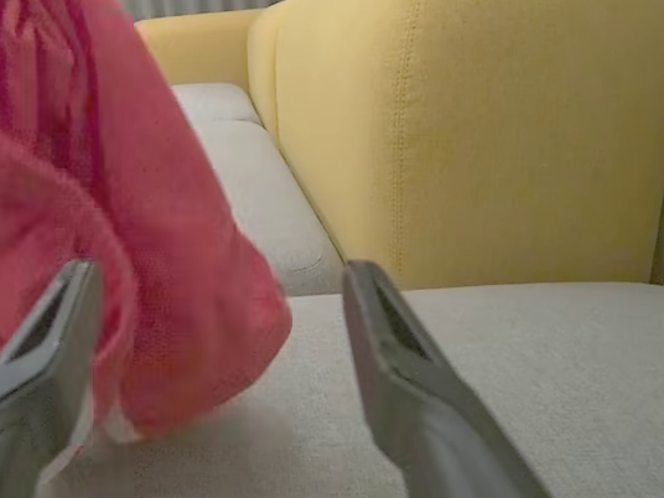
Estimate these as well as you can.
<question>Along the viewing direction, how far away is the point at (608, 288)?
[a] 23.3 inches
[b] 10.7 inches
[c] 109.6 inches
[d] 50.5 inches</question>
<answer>a</answer>
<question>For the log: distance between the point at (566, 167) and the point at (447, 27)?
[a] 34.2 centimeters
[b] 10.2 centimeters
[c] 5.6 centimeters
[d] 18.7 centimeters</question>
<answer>d</answer>
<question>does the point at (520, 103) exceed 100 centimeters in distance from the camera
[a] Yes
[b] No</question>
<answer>b</answer>
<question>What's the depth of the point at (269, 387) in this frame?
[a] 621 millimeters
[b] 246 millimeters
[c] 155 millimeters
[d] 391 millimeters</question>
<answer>d</answer>
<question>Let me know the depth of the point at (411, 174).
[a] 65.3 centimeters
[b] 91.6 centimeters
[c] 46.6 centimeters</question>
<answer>a</answer>
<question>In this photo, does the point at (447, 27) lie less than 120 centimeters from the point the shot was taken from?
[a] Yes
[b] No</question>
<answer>a</answer>
